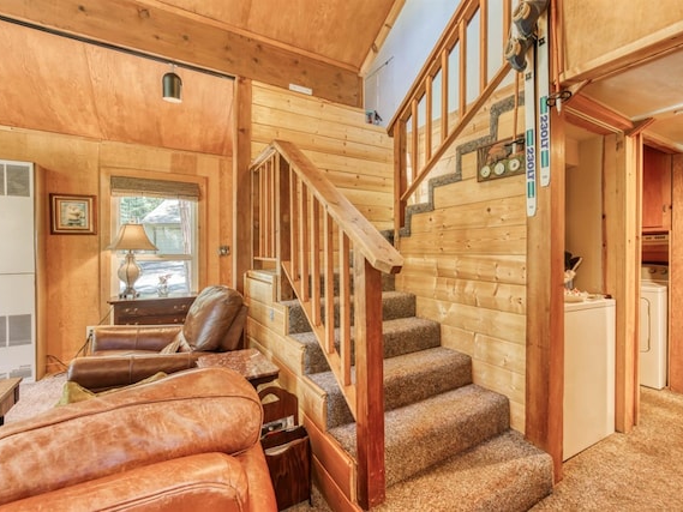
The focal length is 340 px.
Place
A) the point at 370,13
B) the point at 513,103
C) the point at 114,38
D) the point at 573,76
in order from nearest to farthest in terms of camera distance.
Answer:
the point at 573,76 < the point at 513,103 < the point at 114,38 < the point at 370,13

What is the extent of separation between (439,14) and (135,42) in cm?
268

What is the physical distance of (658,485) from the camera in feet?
5.64

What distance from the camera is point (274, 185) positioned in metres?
2.36

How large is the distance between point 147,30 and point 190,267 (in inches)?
96.4

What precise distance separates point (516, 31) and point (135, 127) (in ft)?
12.2

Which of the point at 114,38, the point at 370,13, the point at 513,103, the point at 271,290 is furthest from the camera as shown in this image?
the point at 370,13

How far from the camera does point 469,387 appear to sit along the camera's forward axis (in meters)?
2.05

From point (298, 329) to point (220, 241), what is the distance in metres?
2.57

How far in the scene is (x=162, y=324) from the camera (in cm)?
347

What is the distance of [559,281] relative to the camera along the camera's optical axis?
1.68m

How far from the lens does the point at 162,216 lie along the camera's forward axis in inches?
162

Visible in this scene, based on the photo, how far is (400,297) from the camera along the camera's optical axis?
2.53 meters

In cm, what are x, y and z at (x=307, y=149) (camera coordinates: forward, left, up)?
(325, 32, 102)

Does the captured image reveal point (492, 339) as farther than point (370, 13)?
No

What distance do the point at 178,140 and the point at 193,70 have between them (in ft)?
3.96

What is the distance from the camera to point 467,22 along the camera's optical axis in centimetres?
212

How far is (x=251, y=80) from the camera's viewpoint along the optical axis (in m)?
3.05

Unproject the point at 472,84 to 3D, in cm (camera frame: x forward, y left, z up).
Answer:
(289, -112, 147)

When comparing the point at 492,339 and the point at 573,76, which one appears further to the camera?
the point at 492,339

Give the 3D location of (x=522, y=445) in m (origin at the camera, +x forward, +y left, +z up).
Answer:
(1.74, -0.94, -0.98)

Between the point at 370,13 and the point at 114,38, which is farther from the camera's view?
the point at 370,13

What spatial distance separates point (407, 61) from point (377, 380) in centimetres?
338
